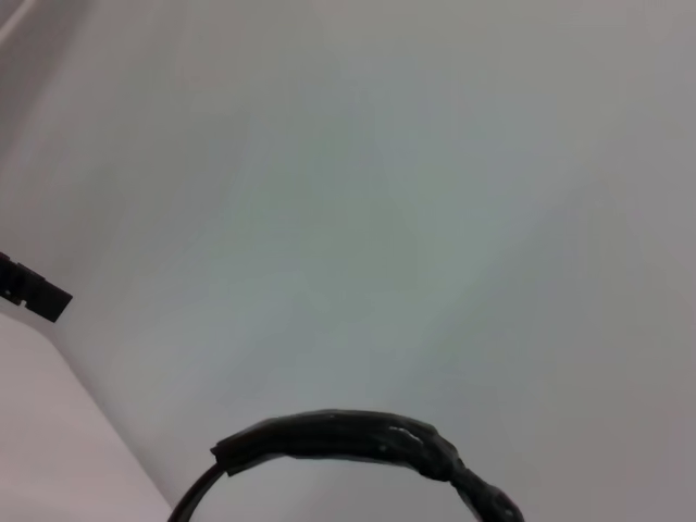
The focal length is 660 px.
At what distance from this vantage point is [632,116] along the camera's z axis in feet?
1.666

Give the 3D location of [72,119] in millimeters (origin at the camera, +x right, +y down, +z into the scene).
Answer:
(-364, -185, 856)

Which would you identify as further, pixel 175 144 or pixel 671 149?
pixel 175 144

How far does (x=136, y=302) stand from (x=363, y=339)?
0.282 m

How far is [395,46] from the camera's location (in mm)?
639

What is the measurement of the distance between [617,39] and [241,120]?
37.7 centimetres

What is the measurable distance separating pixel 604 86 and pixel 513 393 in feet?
0.829

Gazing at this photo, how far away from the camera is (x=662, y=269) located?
461 millimetres

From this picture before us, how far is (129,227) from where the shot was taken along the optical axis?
0.743 metres

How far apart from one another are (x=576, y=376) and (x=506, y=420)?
0.058 m

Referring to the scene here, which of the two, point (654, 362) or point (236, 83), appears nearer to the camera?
point (654, 362)

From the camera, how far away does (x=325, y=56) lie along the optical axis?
679 mm

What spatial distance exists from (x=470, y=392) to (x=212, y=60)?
0.492m

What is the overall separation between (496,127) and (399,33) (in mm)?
156

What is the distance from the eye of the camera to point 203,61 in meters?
0.767

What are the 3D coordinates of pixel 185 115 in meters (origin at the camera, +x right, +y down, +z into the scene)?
(-0.194, -0.168, 0.755)

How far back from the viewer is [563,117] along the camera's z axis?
0.532m

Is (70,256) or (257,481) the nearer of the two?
(257,481)

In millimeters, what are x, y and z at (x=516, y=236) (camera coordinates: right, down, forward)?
(126, -20, 519)

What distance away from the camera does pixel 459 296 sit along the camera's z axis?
0.525 m

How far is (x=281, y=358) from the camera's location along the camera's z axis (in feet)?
1.932
